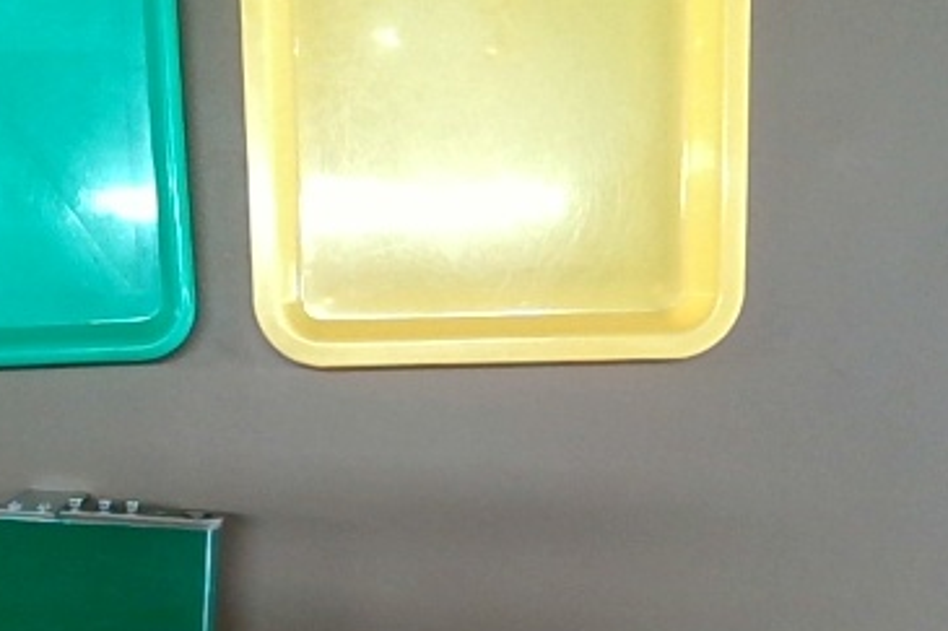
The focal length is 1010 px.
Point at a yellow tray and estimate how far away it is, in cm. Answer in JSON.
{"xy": [499, 16], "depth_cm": 54.3}
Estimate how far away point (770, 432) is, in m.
0.577
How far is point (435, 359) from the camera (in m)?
0.545
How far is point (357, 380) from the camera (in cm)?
56.9
